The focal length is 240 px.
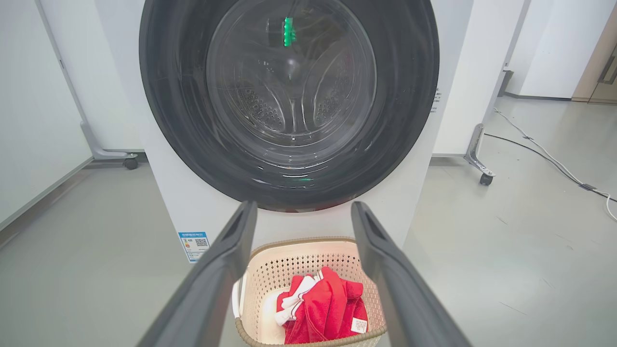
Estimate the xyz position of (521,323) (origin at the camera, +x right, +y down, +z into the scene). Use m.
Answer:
(0.468, 0.335, 0.495)

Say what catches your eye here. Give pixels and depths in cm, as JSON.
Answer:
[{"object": "cream basket", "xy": [288, 260], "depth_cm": 53.4}, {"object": "washing machine", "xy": [192, 212], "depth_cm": 52.5}, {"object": "red clothes", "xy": [323, 308], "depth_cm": 41.4}]

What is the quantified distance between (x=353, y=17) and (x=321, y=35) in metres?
0.06

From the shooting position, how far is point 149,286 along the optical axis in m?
0.57

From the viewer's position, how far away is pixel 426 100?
373 mm

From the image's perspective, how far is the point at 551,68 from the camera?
2.48m

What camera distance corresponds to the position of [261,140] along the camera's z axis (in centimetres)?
48.0

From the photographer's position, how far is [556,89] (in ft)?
8.45

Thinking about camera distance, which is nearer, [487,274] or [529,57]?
[487,274]

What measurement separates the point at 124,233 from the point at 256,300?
0.52m

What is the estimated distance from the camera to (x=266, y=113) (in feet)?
1.53

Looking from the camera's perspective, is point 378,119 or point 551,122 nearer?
point 378,119

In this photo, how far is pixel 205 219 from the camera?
535 millimetres

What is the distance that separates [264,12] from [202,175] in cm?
30.0

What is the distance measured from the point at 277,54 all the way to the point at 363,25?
0.15m

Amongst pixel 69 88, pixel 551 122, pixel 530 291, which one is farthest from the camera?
pixel 551 122

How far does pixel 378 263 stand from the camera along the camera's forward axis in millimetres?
73

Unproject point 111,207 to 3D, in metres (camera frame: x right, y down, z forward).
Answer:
(-0.706, 0.133, 0.826)
